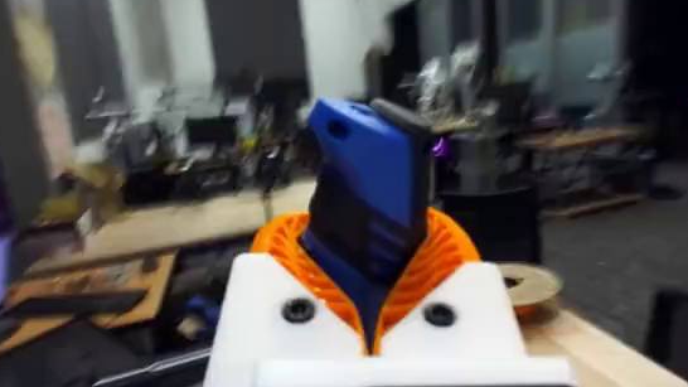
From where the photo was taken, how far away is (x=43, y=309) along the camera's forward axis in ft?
4.912

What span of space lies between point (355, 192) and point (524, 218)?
6.073ft

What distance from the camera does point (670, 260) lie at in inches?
119.55

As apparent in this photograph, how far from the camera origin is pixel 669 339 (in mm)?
982

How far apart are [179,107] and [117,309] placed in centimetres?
427.5

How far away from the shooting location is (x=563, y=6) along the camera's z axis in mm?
4949

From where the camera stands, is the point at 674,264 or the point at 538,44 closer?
the point at 674,264

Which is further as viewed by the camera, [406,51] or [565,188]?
[406,51]

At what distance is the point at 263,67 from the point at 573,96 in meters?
3.538

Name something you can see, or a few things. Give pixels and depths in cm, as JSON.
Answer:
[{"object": "blue screwdriver", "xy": [367, 204], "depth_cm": 16.6}]

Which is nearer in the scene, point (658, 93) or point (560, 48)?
point (658, 93)

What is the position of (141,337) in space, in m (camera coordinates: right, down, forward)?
(-0.587, 0.418, 1.365)

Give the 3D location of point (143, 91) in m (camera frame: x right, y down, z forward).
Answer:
(-2.265, -1.155, 5.254)

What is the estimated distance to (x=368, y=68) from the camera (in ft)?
19.036

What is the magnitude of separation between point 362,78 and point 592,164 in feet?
9.373

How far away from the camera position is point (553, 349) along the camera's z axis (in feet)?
2.548

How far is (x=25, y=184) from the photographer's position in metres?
2.643

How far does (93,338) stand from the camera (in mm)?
1047
